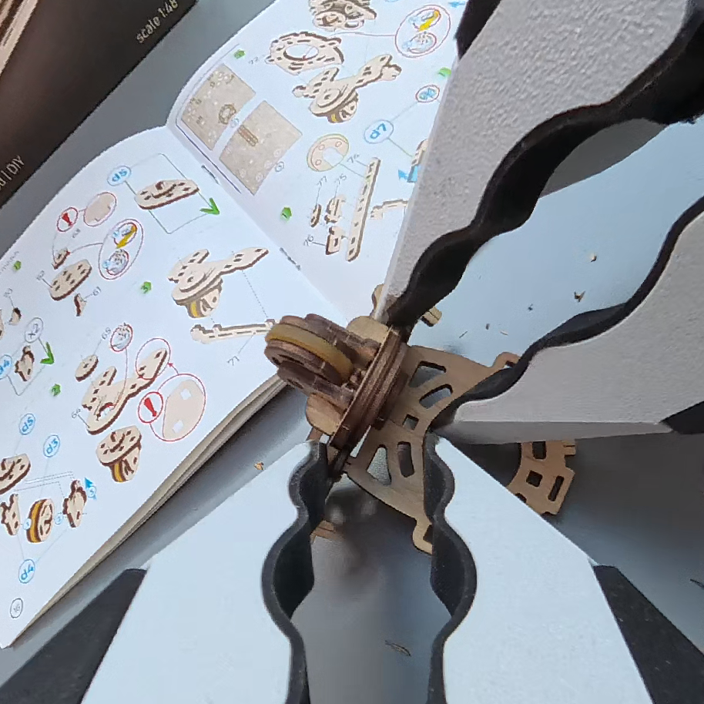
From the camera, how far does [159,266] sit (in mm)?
228

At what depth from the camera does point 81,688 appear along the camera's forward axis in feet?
0.226

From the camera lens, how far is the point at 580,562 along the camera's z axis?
88mm

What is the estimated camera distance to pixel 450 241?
128 mm

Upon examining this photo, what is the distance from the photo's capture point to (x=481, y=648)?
7.3cm

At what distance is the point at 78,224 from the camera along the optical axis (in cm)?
25.8

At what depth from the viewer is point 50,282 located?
252 mm

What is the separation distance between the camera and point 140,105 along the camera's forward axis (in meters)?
0.298

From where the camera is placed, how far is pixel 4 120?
0.948ft
